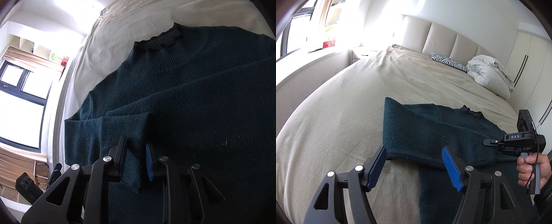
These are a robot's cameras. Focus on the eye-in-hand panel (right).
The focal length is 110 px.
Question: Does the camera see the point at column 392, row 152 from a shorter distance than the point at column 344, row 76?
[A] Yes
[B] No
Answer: [A] Yes

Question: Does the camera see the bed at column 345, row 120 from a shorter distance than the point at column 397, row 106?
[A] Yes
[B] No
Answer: [A] Yes

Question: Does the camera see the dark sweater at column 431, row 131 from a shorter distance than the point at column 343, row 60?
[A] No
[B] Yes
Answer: [B] Yes

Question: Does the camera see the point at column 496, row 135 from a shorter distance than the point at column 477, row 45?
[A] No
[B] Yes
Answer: [B] Yes

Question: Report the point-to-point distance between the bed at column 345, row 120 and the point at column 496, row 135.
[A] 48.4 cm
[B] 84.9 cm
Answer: [A] 48.4 cm

